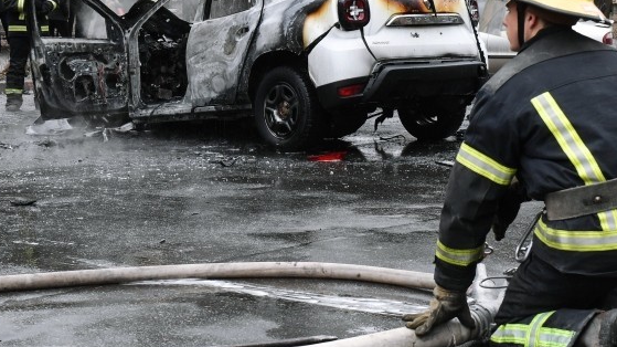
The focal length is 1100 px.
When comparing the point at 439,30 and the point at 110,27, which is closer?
the point at 439,30

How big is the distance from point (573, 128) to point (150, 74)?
819cm

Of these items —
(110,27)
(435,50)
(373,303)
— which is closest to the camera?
(373,303)

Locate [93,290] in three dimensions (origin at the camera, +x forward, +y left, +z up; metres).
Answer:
(4.72, 0.92, -0.50)

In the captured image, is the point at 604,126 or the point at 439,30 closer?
the point at 604,126

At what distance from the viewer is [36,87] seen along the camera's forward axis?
36.8 ft

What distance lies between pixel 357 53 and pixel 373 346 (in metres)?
5.63

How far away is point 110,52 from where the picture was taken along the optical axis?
11238 mm

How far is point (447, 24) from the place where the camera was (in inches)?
371

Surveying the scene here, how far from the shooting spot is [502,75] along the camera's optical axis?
339 cm

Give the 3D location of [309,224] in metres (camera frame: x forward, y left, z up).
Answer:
(6.47, -0.01, -0.30)

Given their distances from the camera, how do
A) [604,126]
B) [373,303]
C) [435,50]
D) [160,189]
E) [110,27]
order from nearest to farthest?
[604,126]
[373,303]
[160,189]
[435,50]
[110,27]

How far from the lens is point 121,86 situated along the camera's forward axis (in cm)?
1122

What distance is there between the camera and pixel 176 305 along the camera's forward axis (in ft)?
14.5

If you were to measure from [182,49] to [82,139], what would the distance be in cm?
138

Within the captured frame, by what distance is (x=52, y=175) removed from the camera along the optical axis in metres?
8.48

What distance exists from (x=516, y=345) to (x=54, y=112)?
845 cm

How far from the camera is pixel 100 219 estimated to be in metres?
6.63

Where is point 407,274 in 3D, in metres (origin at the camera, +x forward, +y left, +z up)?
(4.57, -0.41, -0.42)

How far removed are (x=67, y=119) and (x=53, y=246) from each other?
6065 millimetres

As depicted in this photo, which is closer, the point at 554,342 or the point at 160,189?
the point at 554,342

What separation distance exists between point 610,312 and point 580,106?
0.61 m

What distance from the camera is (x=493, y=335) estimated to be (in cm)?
359
